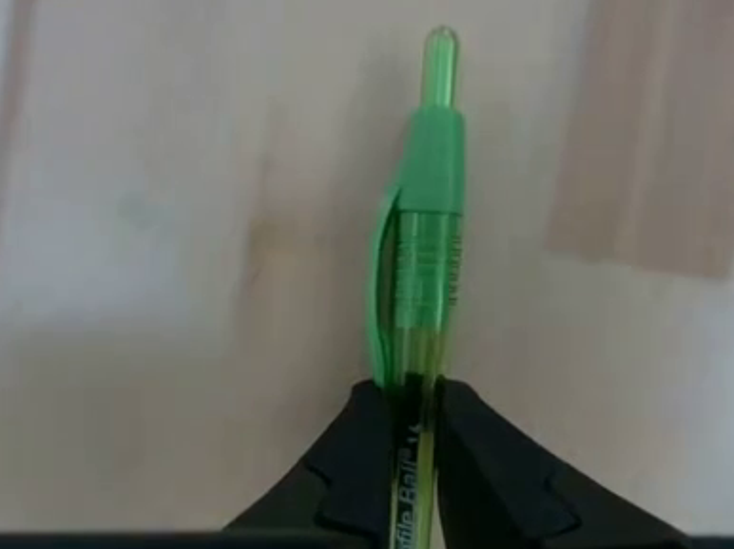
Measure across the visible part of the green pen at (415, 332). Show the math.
Actual size ≈ 1.2 cm
Edges: (368, 328), (446, 335)
Size in the image = √((446 − 368)² + (335 − 328)²) = 78 px
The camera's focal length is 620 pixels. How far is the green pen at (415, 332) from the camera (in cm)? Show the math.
Distance = focal length × actual size ÷ size in the image = 620 × 1.2 ÷ 78 = 9.5 cm
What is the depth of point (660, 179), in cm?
9.7
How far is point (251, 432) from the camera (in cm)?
9.8
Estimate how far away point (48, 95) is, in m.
0.089
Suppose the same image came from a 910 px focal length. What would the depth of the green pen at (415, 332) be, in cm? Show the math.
Distance = focal length × actual size ÷ size in the image = 910 × 1.2 ÷ 78 = 14.0 cm
